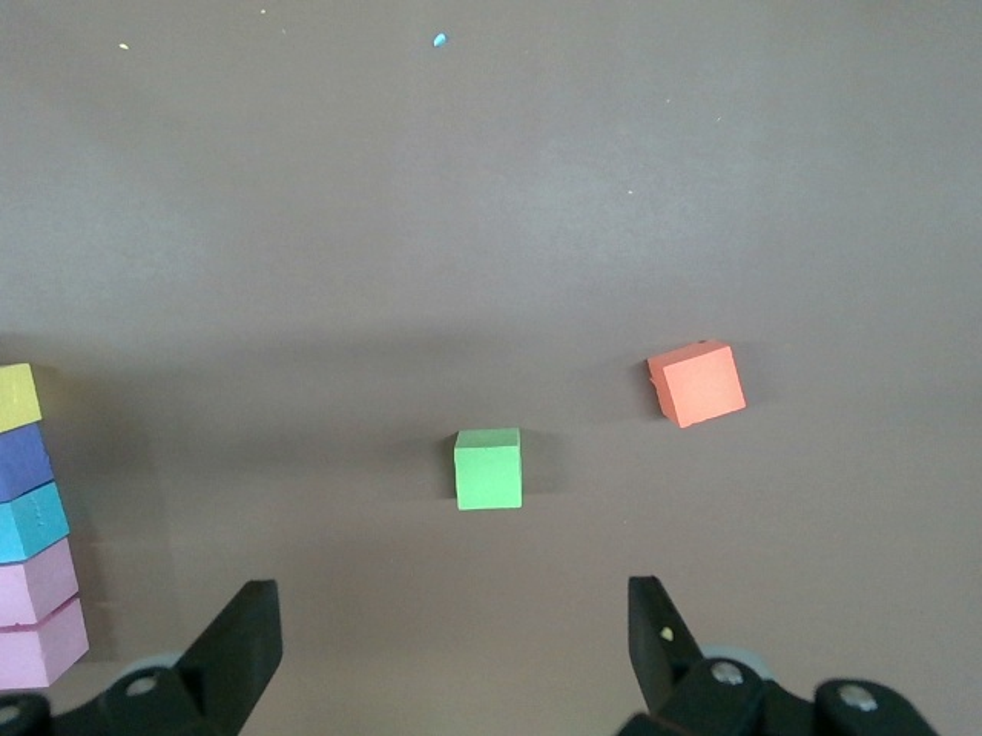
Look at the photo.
The photo places the yellow block @ (19,394) at a depth of 58.3 centimeters.
The estimated width of the orange block @ (694,376) is 7.1 centimeters.
The depth of the green cube is 54.0 centimeters.
The real width of the green cube is roughly 5.9 centimeters.
